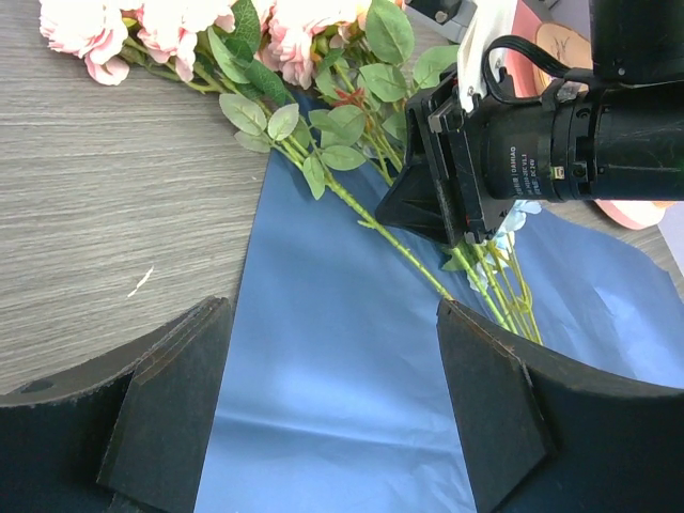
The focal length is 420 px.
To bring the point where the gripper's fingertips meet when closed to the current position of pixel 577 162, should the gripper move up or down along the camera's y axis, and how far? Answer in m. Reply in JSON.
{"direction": "up", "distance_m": 0.064}

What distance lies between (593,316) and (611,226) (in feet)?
0.490

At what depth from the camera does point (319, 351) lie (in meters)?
0.293

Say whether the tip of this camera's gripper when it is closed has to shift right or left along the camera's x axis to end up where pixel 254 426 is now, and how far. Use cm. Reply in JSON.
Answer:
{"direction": "left", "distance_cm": 5.1}

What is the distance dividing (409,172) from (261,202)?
0.112 meters

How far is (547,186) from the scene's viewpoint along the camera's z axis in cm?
21.3

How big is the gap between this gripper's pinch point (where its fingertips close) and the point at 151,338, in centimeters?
6.3

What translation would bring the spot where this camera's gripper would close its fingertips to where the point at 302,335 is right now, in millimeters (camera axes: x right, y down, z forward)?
(-24, 35, 142)

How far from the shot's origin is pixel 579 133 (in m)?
0.193

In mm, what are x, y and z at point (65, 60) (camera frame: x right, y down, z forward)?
(-187, -134, 279)

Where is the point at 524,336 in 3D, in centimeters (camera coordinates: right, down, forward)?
(15.4, 6.6, 35.5)

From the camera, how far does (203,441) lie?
0.120 m

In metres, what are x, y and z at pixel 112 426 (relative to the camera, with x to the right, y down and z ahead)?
(-0.040, 0.029, 0.072)

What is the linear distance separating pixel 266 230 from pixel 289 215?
23 mm

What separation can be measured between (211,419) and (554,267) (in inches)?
16.56

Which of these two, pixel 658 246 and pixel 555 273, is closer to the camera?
pixel 555 273

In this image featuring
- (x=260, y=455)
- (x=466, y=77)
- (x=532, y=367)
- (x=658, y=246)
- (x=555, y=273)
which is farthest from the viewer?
(x=658, y=246)

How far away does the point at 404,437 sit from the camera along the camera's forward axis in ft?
0.987

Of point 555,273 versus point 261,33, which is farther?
point 555,273

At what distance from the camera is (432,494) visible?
0.296m

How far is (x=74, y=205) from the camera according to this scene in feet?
0.826

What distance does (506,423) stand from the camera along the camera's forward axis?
0.298 feet

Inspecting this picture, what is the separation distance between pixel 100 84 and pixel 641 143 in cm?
32.1

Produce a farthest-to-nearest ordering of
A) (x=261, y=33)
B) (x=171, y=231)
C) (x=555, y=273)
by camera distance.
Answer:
(x=555, y=273) > (x=261, y=33) > (x=171, y=231)

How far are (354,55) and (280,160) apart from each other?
0.360 feet

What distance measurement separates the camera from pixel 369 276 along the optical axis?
33.4 cm

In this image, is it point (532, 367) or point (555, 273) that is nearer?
point (532, 367)
